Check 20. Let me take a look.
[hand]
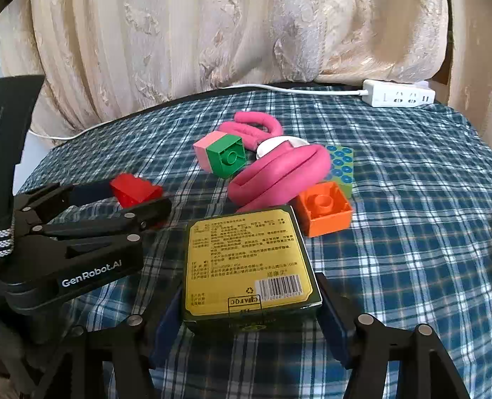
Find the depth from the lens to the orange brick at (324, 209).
Maybe 137 millimetres.

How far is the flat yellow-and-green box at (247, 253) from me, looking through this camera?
Depth: 106 millimetres.

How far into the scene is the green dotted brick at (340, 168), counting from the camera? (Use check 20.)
175 millimetres or so.

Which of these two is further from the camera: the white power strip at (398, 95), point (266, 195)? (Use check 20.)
the white power strip at (398, 95)

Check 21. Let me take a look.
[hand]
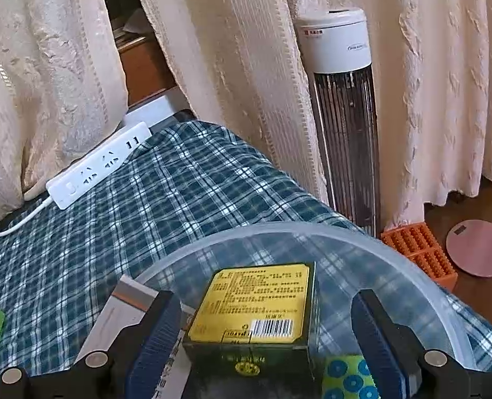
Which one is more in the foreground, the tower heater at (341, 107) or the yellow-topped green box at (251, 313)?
That would be the yellow-topped green box.

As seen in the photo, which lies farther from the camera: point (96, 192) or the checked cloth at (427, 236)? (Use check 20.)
The farther one is point (96, 192).

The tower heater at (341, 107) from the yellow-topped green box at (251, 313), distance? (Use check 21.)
Estimated: 466 millimetres.

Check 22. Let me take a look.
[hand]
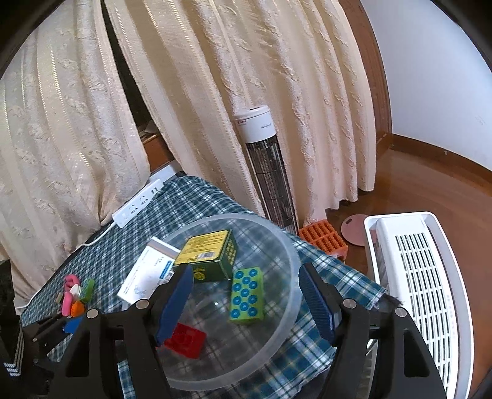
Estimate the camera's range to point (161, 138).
Somewhere near 551 millimetres.

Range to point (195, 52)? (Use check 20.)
369 millimetres from the camera.

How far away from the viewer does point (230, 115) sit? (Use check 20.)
It's roughly 324 millimetres from the lens.

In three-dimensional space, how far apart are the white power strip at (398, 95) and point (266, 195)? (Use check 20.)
The distance is about 349 millimetres.

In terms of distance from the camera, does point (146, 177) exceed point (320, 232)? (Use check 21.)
Yes

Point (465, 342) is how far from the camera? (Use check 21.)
111 millimetres.

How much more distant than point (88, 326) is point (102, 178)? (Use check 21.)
That's about 223 millimetres.

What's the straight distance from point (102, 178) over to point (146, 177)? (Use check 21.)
Straight line: 103 millimetres.

